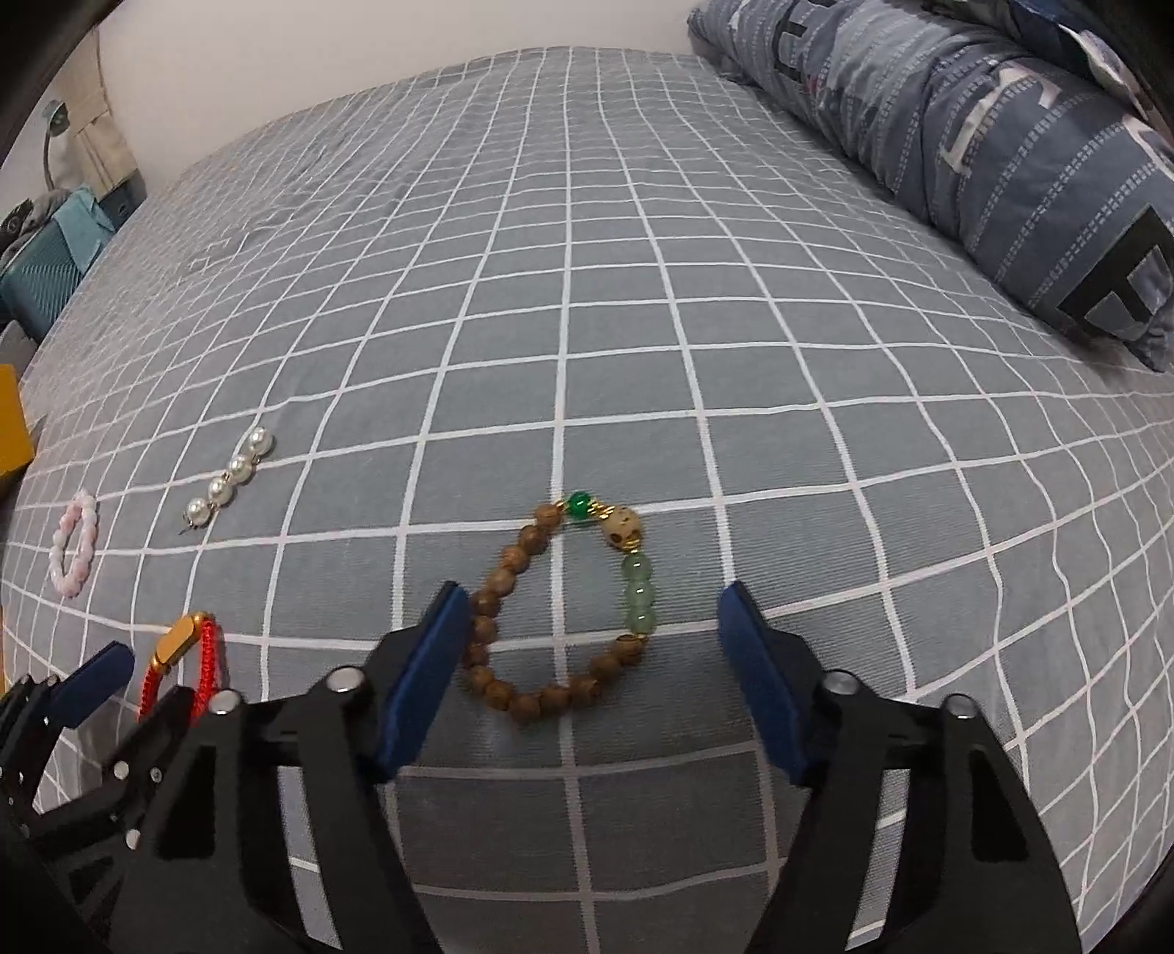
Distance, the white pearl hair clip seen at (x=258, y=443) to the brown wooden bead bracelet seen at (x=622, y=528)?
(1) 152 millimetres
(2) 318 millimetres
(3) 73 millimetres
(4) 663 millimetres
(1)
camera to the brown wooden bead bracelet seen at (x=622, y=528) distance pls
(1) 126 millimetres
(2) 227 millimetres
(1)
